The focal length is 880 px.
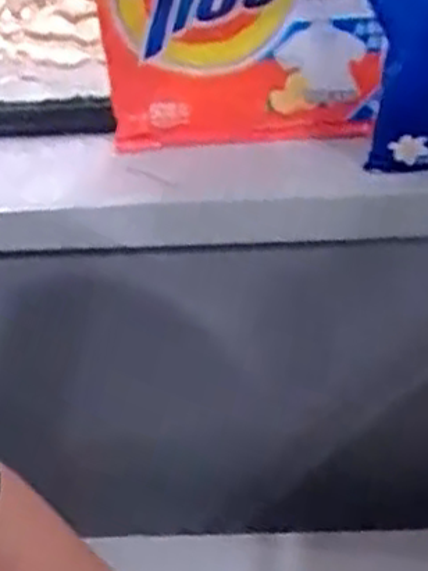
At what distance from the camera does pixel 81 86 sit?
56.8 centimetres

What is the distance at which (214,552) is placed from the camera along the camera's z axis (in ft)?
2.169

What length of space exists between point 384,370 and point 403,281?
3.12 inches

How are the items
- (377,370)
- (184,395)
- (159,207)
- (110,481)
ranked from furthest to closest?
(110,481) > (184,395) > (377,370) > (159,207)

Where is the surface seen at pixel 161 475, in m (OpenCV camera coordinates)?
(-0.046, 0.167, 0.771)

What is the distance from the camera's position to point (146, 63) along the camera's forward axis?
1.688 feet

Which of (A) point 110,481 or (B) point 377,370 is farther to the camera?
(A) point 110,481

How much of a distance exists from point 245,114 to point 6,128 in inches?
6.30

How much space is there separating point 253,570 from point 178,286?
222 mm

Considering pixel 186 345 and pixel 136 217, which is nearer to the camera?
pixel 136 217

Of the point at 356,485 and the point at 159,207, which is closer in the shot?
the point at 159,207

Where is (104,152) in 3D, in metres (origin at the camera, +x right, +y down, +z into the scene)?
(-0.070, -0.085, 0.567)

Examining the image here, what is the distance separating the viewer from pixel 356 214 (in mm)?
522

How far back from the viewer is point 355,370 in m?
0.618

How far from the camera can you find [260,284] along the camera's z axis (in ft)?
1.889

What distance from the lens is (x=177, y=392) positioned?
27.79 inches

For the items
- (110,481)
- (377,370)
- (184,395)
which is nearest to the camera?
(377,370)

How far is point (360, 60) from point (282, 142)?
6.8 cm

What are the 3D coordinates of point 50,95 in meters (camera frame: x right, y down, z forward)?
(-0.105, -0.123, 0.572)

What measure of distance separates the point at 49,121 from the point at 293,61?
165mm

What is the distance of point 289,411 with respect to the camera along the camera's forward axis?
68.0cm

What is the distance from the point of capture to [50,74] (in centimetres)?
56.3

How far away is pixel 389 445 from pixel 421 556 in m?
0.084
